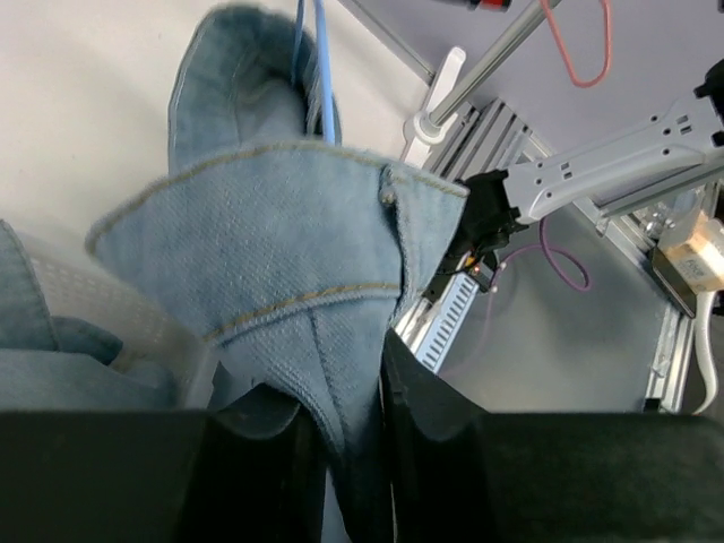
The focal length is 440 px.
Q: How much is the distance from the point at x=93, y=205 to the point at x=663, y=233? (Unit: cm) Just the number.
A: 98.3
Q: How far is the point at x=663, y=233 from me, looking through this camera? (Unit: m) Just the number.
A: 0.881
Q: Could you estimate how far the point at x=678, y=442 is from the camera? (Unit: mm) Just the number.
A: 33
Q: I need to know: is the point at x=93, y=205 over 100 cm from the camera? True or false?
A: false
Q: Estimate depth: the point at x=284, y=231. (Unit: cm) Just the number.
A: 10.2
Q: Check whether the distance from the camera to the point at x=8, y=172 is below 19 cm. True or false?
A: false
